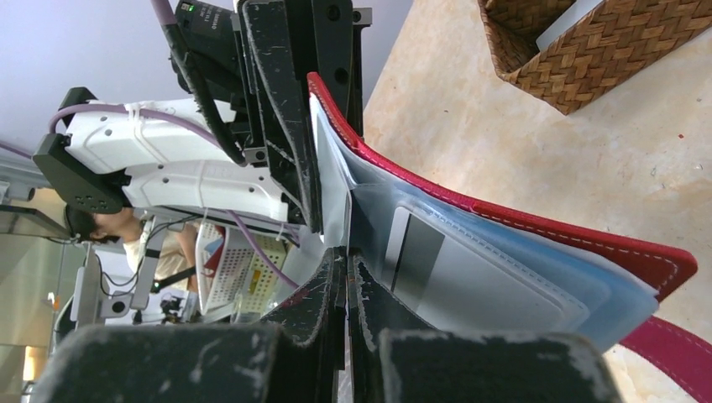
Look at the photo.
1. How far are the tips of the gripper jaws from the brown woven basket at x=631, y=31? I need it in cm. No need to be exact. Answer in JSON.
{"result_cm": 24}
